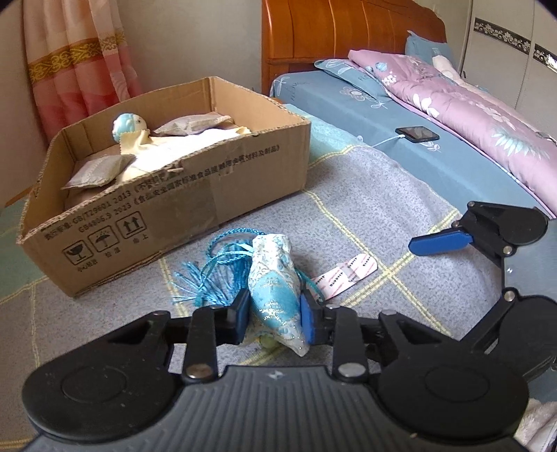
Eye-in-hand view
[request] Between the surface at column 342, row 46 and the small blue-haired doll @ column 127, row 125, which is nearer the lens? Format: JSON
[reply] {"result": "small blue-haired doll @ column 127, row 125"}
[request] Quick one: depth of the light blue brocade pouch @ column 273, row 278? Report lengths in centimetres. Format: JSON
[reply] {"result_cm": 14.3}
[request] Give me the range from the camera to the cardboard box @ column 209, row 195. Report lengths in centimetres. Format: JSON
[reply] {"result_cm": 18.9}
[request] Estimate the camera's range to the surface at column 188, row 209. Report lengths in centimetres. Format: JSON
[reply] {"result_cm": 18.6}
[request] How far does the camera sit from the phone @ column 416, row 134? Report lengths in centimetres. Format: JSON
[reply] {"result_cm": 62.8}
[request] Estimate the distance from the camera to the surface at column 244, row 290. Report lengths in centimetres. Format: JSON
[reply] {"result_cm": 13.9}
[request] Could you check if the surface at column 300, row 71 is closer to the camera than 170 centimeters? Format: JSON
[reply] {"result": true}
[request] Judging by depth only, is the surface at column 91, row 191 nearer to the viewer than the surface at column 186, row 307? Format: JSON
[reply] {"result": false}
